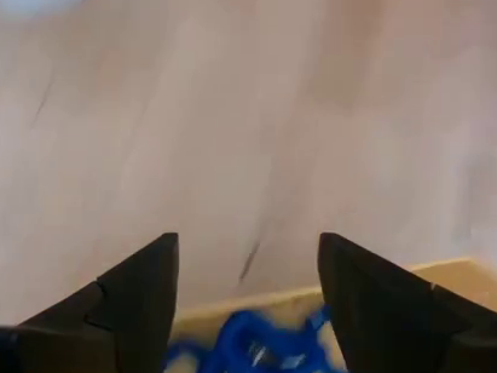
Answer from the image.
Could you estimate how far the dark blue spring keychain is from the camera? About 23.5 centimetres
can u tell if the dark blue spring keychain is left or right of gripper Right
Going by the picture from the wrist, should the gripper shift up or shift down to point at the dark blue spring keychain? Down
